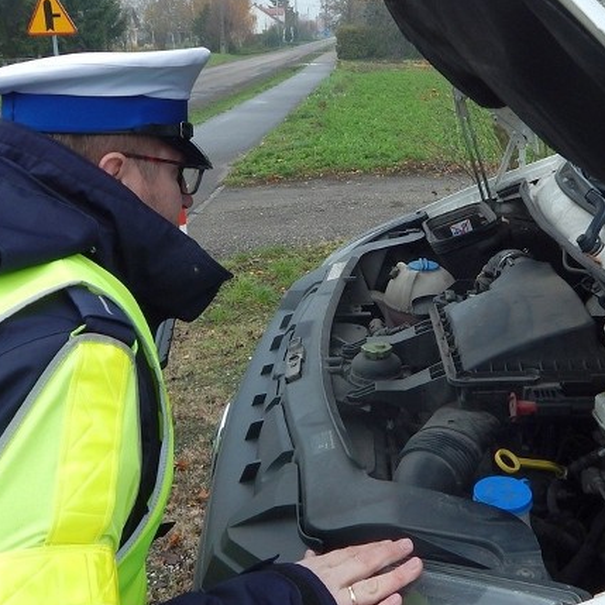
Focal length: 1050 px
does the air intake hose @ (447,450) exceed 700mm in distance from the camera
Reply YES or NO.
YES
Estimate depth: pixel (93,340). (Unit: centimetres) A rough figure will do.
About 110cm from the camera.
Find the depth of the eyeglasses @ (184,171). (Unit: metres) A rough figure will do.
1.45m from the camera.
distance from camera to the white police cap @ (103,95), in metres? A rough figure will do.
Around 1.34m.
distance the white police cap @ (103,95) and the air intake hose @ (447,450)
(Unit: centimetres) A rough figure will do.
I'd say 67cm.
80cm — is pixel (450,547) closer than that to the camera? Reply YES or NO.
NO
